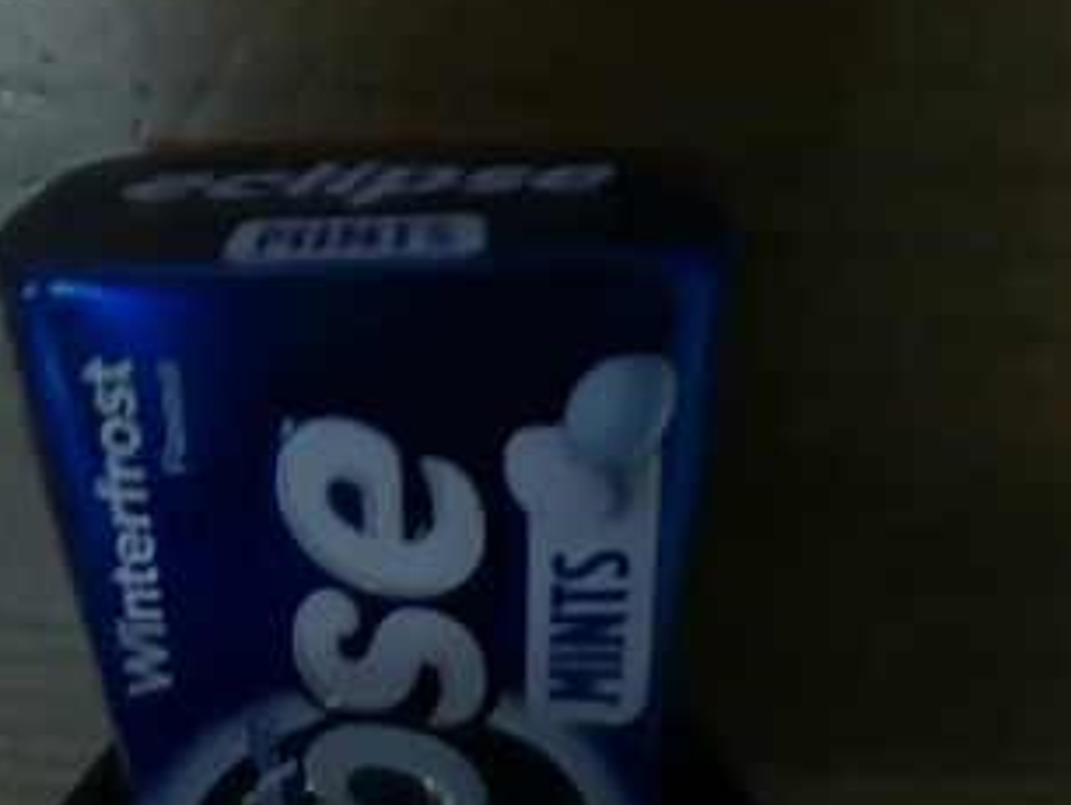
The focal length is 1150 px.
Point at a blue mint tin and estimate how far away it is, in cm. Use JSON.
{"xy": [362, 355], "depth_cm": 5.7}
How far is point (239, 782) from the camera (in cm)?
6.6
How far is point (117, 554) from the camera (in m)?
0.06
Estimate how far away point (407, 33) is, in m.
0.07
